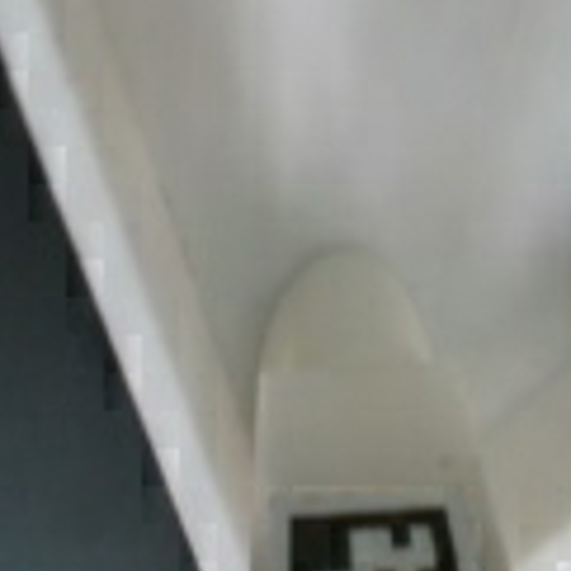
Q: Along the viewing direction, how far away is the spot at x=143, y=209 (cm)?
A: Approx. 13.2 cm
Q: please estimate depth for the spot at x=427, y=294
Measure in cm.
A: Approx. 14.4 cm
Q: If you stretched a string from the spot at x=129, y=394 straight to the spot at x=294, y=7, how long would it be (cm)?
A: Approx. 5.3 cm
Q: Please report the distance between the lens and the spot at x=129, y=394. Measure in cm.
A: Approx. 14.7 cm
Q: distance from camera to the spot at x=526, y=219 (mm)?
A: Approx. 142 mm
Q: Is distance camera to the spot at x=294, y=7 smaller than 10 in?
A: Yes
